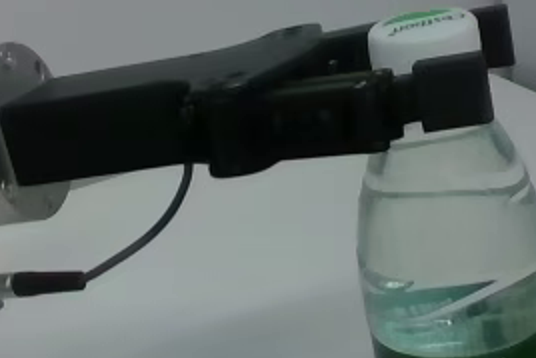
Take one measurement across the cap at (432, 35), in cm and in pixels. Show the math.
Physical span ≈ 3.1 cm
Edges: (371, 53), (476, 23)
Apparent span = √((476 − 371)² + (53 − 23)²) = 109 px
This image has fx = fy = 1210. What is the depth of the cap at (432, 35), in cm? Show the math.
Depth = focal length × physical span / apparent span = 1210 × 3.1 / 109 = 34.4 cm
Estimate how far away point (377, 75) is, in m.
0.337
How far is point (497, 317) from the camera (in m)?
0.366
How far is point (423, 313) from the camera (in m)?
0.367
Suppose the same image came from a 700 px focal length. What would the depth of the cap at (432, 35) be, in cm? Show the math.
Depth = focal length × physical span / apparent span = 700 × 3.1 / 109 = 19.9 cm
